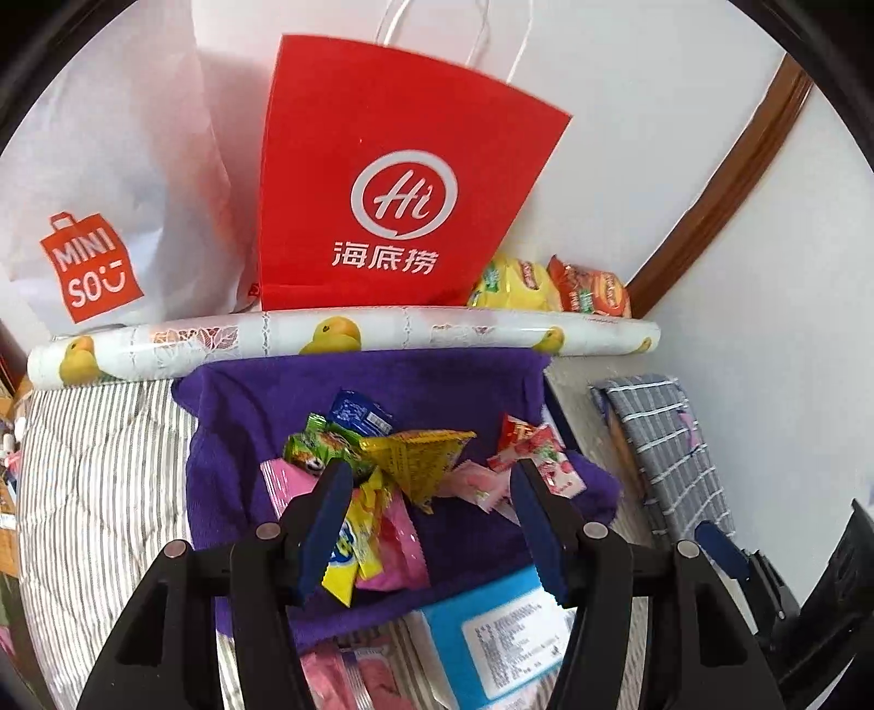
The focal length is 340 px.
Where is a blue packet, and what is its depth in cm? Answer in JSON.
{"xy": [356, 413], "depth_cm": 26.1}
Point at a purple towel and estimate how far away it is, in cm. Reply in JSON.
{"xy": [247, 405], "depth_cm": 23.9}
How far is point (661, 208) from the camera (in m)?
0.439
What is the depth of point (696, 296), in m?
0.503
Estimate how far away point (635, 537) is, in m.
0.309
